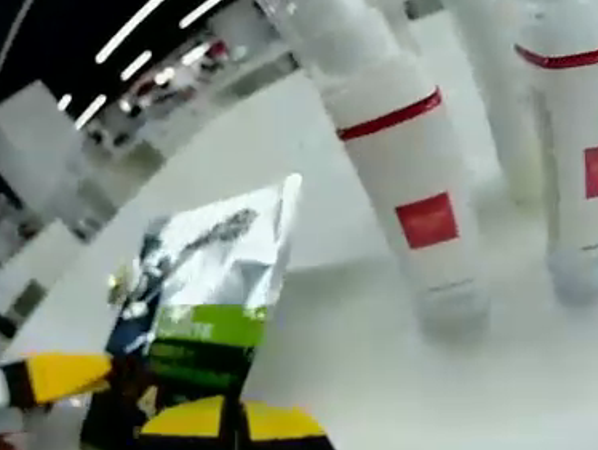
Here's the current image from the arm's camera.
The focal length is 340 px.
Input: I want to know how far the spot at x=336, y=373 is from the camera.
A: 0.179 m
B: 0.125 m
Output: B
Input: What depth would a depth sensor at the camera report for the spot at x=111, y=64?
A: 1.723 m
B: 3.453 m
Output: B
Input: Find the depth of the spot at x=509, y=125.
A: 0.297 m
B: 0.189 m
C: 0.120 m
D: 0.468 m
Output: C
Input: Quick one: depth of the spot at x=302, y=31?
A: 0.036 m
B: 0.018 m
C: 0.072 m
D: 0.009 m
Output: C
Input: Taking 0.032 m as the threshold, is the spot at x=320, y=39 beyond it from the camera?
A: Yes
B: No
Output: A
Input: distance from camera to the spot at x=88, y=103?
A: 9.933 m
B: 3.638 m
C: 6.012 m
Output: B
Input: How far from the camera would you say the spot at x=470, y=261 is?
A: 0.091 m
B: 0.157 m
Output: A
